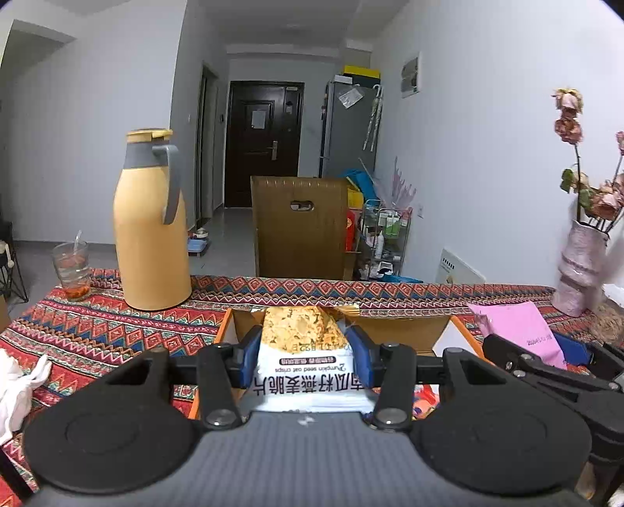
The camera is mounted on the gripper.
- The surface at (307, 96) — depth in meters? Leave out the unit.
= 4.04
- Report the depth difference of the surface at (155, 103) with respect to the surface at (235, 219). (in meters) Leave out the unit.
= -1.88
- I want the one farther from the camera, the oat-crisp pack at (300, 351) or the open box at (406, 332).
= open box
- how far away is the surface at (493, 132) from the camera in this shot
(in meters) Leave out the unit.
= 1.03
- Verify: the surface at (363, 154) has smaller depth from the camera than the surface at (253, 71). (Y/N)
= Y.
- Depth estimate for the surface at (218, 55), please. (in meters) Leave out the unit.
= 3.10
